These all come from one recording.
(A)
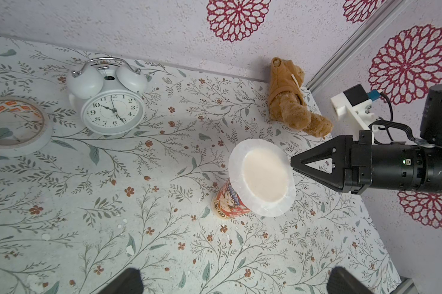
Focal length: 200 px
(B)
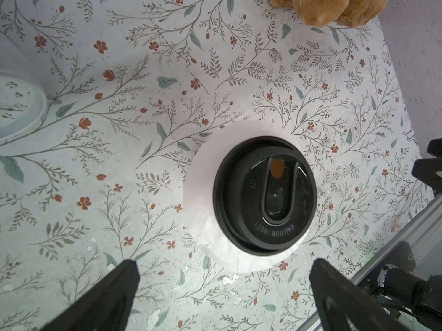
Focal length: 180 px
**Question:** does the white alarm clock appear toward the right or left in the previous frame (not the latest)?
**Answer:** left

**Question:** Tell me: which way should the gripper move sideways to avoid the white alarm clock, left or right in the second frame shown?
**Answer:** right

